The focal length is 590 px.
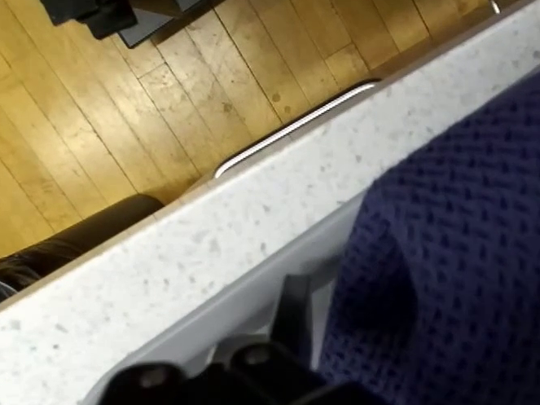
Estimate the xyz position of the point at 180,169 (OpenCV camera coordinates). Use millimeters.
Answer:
(-156, -57, 1101)

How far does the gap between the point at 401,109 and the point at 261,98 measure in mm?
888

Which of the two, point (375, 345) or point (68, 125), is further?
point (68, 125)

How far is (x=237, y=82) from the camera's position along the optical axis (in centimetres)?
104.6

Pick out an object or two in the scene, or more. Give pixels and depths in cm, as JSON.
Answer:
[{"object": "blue cloth", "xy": [522, 252], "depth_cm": 11.9}]

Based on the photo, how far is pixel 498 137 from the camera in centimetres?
13.0

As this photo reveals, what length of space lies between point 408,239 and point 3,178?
1.130m

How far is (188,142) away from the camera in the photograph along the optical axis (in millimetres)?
1085

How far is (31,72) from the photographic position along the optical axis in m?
1.086

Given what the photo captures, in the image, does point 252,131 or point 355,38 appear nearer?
point 355,38

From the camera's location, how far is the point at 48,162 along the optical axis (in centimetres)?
112.5

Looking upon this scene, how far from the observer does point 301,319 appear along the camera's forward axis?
13.2cm

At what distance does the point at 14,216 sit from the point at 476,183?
115.0 centimetres

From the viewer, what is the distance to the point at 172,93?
106.5cm

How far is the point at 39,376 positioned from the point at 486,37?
0.182 meters

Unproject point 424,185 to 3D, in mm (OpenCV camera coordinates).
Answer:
(36, -4, 134)

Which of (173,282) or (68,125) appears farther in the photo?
(68,125)

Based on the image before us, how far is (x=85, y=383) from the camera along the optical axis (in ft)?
0.695
